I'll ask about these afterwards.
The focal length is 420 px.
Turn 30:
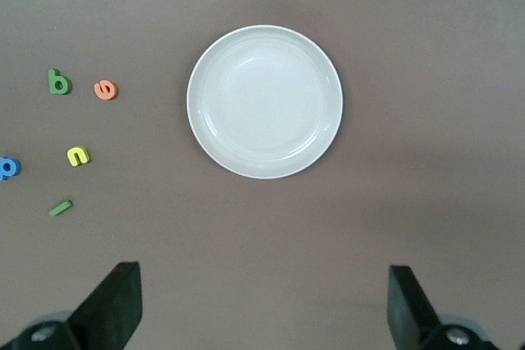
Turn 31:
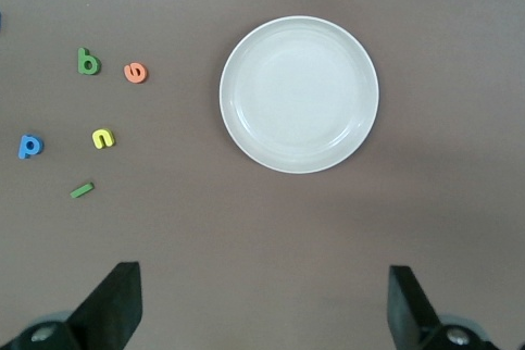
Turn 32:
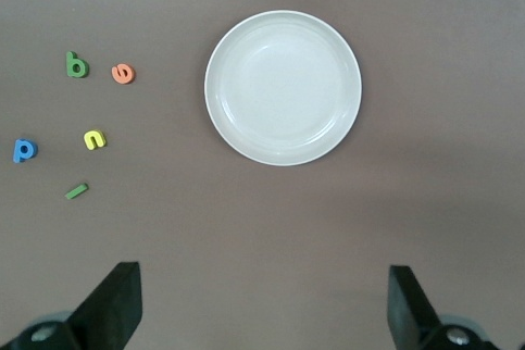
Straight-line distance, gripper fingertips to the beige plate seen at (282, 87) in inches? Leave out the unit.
15.8

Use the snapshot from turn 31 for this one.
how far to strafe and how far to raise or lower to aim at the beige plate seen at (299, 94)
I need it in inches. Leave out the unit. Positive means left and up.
-0.7, 2.0

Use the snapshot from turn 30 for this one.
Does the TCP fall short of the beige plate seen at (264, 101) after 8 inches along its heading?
yes

